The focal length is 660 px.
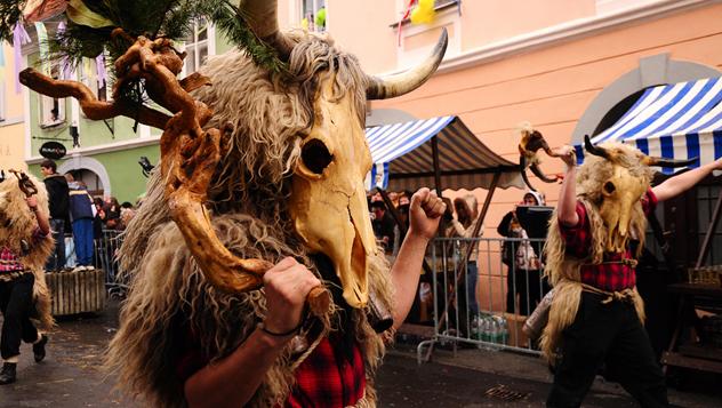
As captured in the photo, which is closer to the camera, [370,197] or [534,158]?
[534,158]

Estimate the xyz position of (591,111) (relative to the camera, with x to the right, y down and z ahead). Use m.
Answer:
(2.86, -1.15, 8.20)

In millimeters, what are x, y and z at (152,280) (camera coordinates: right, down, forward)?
(-447, 164, 1412)

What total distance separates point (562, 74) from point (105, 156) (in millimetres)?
12946

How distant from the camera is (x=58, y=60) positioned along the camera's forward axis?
4.26 feet

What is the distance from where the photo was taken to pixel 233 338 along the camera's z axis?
1355mm

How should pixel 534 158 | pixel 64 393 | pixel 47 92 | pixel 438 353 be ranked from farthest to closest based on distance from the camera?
1. pixel 438 353
2. pixel 64 393
3. pixel 534 158
4. pixel 47 92

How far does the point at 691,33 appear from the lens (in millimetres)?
7375

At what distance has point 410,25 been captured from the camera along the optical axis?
10484 mm

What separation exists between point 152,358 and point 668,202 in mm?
7384

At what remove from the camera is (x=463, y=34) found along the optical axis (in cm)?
984

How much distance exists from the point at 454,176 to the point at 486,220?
1.40 meters

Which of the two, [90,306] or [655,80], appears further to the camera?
[90,306]

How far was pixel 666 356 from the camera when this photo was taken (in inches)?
205

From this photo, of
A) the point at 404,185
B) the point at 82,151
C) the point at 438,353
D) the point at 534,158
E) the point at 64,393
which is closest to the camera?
the point at 534,158

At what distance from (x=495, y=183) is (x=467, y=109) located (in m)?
2.46

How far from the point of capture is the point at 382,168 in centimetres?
642

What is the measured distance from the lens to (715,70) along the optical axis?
23.2 ft

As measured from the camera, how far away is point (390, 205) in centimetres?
709

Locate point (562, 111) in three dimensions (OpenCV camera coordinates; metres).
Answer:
(2.63, -1.21, 8.60)

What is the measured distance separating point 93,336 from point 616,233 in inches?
261

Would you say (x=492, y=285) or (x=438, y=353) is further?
(x=492, y=285)

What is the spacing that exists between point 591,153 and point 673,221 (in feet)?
13.5
